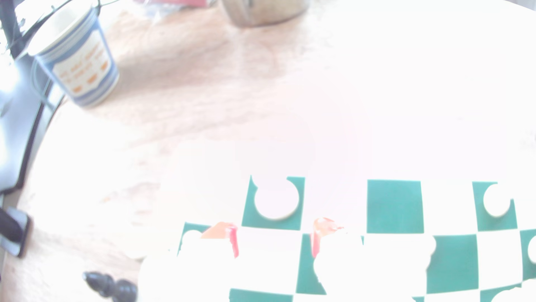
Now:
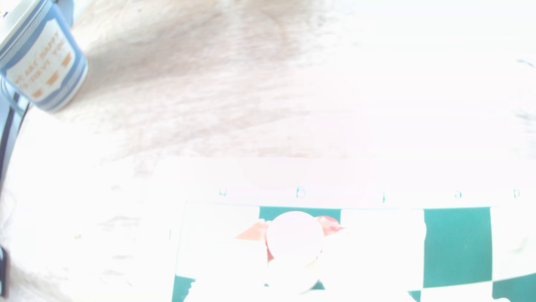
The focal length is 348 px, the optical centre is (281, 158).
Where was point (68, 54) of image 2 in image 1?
[106, 61]
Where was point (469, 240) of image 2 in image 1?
[404, 202]
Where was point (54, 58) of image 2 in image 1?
[95, 62]
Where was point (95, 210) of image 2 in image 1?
[125, 178]
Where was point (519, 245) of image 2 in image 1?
[450, 211]
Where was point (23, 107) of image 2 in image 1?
[53, 103]
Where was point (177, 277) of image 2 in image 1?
[186, 223]
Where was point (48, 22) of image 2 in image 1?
[93, 31]
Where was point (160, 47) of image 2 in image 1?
[180, 64]
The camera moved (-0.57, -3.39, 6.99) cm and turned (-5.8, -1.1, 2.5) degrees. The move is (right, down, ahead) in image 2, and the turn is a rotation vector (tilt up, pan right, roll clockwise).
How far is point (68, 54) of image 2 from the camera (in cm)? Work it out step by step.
Same point in image 1: (106, 61)
Lens distortion: too large to triangulate
Depth by eye ≈ 19.9 cm
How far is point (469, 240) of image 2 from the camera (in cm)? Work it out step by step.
Same point in image 1: (404, 202)
Lens distortion: too large to triangulate
Depth by eye ≈ 13.3 cm
